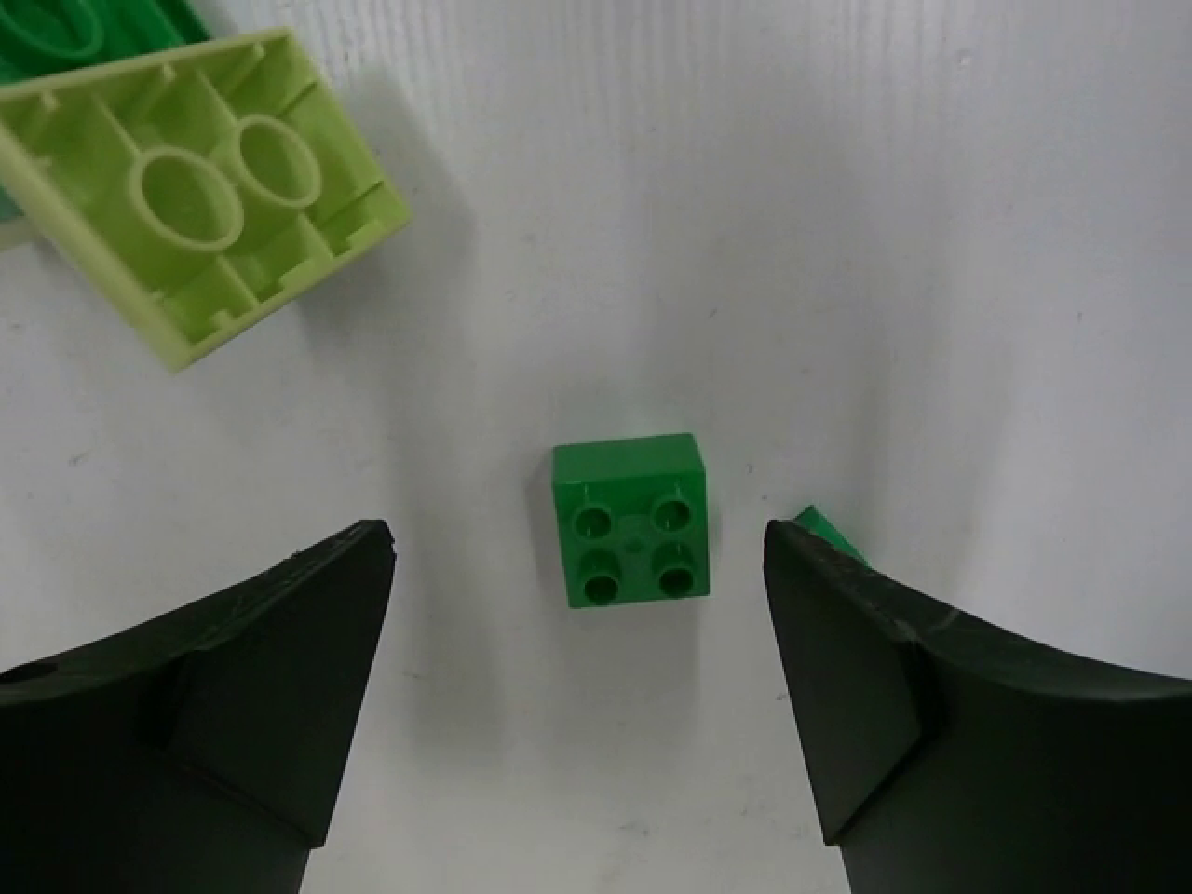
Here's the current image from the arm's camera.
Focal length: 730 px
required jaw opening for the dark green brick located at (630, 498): 2.9 cm.
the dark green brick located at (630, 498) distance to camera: 14.3 cm.
